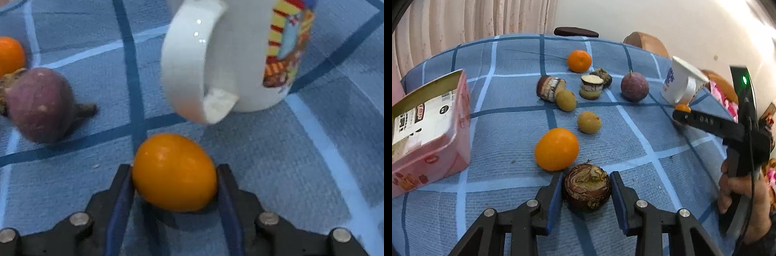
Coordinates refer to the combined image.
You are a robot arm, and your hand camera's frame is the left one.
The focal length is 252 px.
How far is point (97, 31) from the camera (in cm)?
24.0
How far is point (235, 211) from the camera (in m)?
0.083
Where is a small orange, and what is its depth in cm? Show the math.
Position in the image: (174, 171)
Opposite edges: (132, 169), (217, 177)
Apparent size = √((217 − 132)² + (177 − 169)²) = 85 px
True size ≈ 3.8 cm
Depth = focal length × true size / apparent size = 252 × 3.8 / 85 = 11.3 cm
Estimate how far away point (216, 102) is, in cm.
13.3
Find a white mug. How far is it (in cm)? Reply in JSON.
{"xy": [241, 25], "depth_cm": 10.2}
